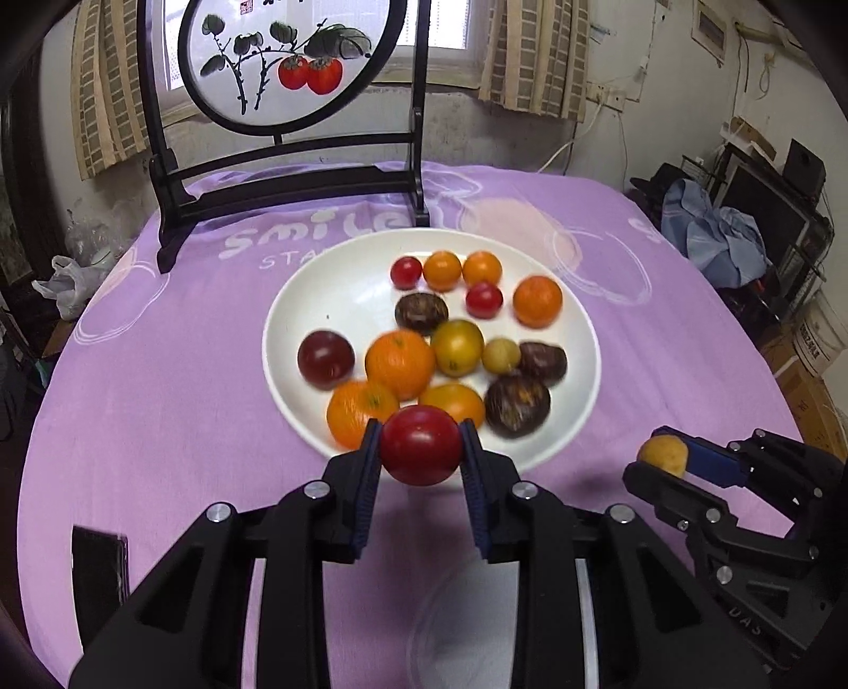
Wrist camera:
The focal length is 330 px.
For the purple cloth at (160, 420) to end up horizontally centred in the image, which way sideways does it need to move? -> right
does moving the cherry tomato at (419, 441) to the dark round fruit at (325, 355) mean bringing it closer to the camera or farther from the camera? -> farther
The purple cloth at (160, 420) is the destination. Which way should the dark round fruit at (325, 355) be pushed: left or right? -> left
Take the cherry tomato at (419, 441) as the reference point: in the frame, is the white plate at (345, 292) up or down from it? -> up
Compared to the purple cloth at (160, 420), is the white plate at (345, 292) more to the left or to the right in this photo? -> right
